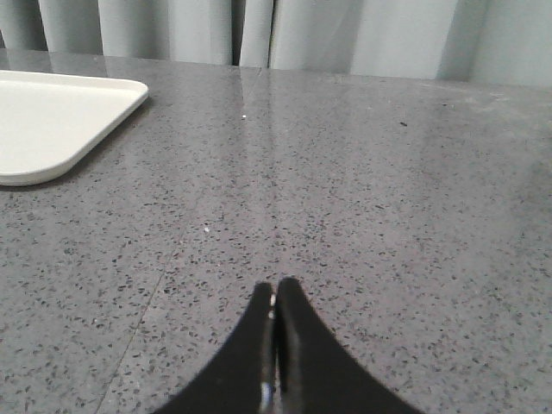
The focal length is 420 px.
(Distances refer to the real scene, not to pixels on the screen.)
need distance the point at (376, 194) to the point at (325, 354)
I'd say 238 mm.
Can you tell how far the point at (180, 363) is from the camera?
175 mm.
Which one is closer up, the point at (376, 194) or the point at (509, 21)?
Going with the point at (376, 194).
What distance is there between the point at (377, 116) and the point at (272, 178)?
Best guess: 187 mm.
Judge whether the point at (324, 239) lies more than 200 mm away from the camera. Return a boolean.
True
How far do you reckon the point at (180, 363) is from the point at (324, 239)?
It's about 113 mm.
